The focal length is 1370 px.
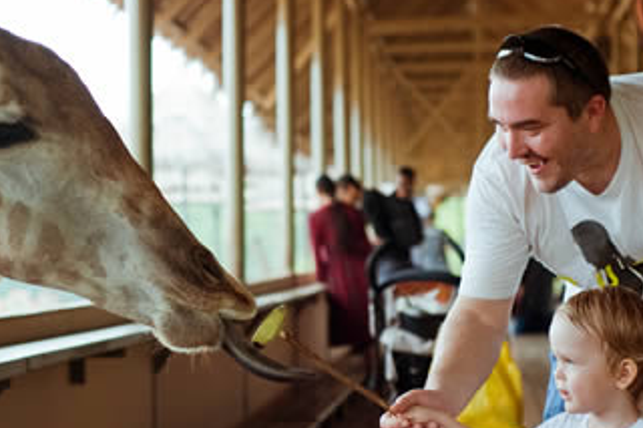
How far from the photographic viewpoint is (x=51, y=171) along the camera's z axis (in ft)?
6.97

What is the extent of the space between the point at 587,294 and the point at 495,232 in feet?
1.10

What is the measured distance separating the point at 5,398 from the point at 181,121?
6661mm

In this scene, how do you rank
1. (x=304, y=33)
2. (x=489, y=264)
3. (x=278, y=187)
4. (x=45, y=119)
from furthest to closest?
(x=304, y=33) → (x=278, y=187) → (x=489, y=264) → (x=45, y=119)

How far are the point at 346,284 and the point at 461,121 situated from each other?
59.2 ft

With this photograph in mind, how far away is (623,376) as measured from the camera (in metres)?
2.29

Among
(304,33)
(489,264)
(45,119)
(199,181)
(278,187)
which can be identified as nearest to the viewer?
(45,119)

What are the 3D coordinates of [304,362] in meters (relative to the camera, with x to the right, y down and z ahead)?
(-0.12, 1.01, 9.26)

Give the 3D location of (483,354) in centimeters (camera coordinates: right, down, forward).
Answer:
(31, 27, 263)

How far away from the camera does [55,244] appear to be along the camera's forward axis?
215cm

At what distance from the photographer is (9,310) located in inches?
165

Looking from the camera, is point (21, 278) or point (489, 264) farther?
point (489, 264)

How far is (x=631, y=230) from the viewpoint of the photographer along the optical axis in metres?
2.51

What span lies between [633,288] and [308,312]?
7105 mm

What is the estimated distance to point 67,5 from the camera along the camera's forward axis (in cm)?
579

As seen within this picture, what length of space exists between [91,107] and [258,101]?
47.0 ft

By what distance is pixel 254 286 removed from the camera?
799cm

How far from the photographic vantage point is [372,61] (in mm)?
20538

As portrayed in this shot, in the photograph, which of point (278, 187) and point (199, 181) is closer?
point (199, 181)

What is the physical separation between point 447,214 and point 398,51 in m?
3.17

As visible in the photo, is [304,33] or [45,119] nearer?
[45,119]

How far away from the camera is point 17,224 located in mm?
2129

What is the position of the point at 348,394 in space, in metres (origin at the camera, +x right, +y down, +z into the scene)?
(0.18, 1.19, 8.99)
